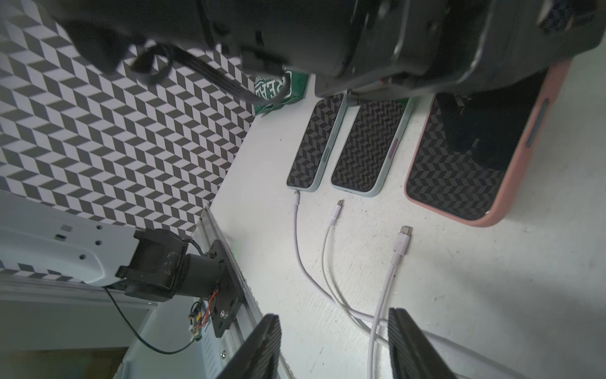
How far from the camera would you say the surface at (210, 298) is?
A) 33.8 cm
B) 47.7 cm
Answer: A
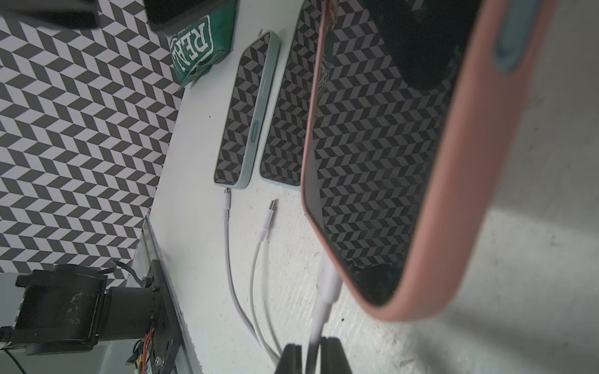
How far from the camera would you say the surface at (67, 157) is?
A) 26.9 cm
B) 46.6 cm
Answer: B
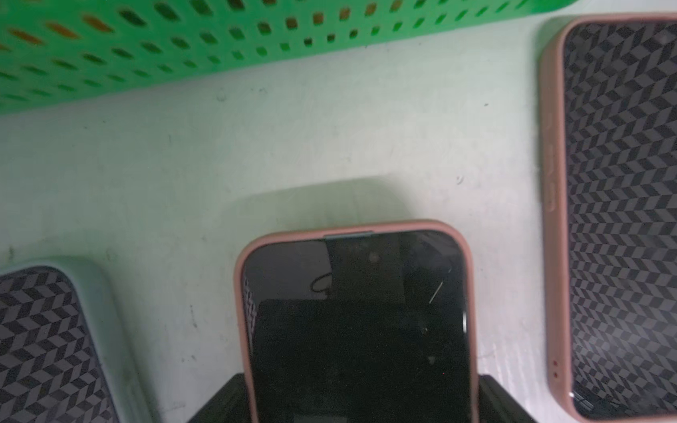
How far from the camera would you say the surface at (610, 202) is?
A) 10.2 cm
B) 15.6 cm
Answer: A
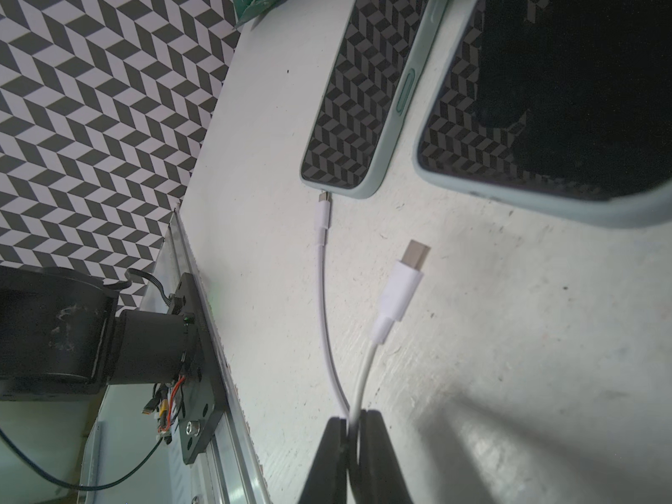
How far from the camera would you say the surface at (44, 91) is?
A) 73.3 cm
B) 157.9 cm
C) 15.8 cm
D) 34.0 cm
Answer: D
